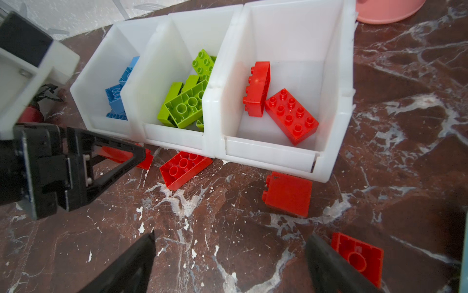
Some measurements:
Relative to where the hand is now, is the red studded plastic brick @ 364,255 left or right?
Answer: Right.
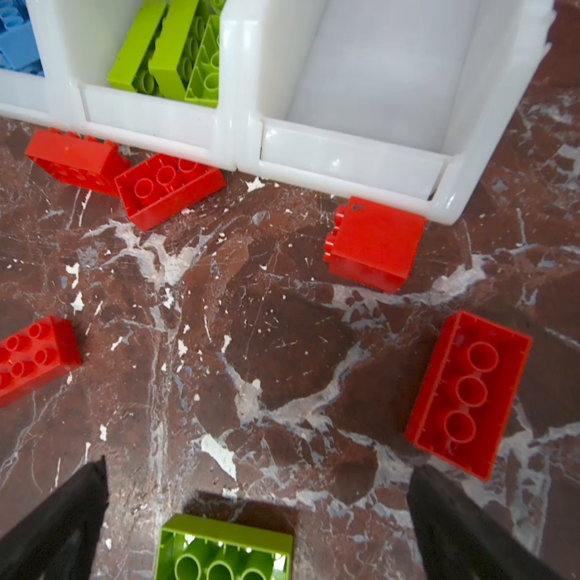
Relative to where the hand is now, is the red studded plastic brick @ 373,242 left or right?
Answer: Right.
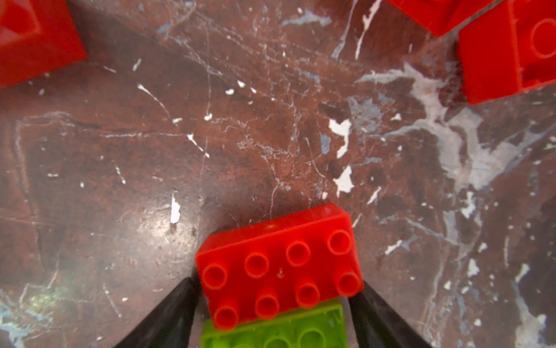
Relative to where the hand is now, is the red studded plastic brick @ 41,45 left or right?
Answer: Left.
